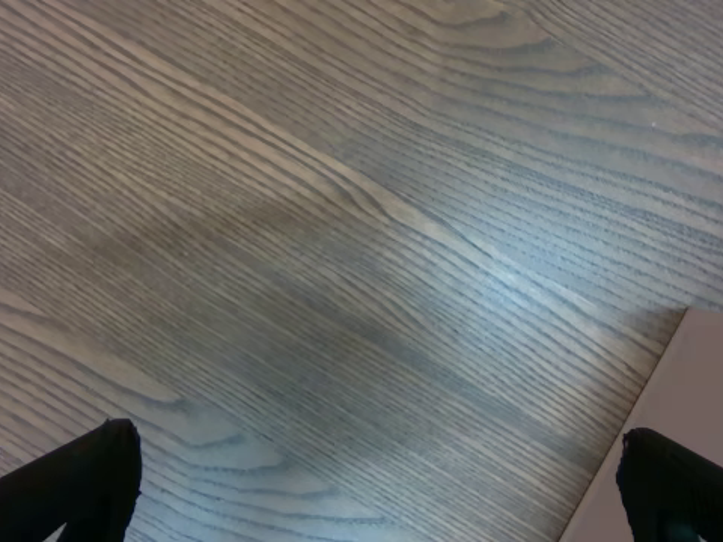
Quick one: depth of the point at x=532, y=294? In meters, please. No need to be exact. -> 0.27 m
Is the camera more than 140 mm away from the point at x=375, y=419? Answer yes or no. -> yes
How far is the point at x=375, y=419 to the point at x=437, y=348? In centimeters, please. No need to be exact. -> 5 cm
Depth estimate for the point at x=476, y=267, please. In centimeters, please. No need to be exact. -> 27 cm
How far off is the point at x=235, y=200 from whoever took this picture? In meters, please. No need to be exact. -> 0.28 m
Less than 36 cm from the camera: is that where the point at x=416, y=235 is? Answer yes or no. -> yes
